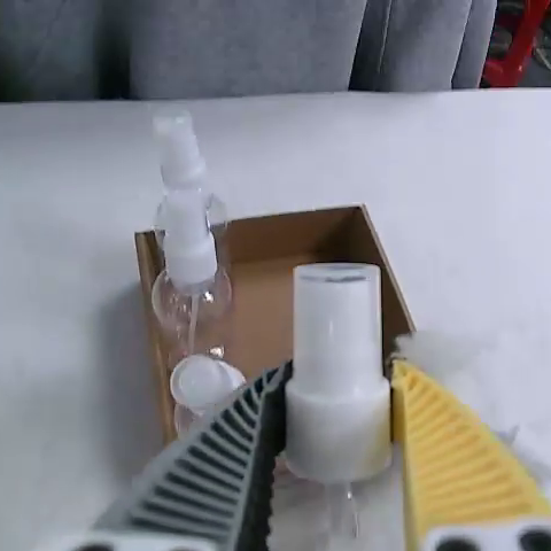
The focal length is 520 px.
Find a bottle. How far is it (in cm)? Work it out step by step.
Position in the image: (189, 293)
Opposite edges: (154, 283), (224, 270)
Size in the image = sqrt((224 - 154)^2 + (283 - 270)^2) = 71 px
True size ≈ 3.2 cm
Distance = focal length * true size / size in the image = 520 * 3.2 / 71 = 23.4 cm
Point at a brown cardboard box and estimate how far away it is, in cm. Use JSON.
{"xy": [264, 247], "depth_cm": 35.8}
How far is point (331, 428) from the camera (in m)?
0.110
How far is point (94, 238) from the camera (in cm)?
35.7
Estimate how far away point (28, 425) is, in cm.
29.0
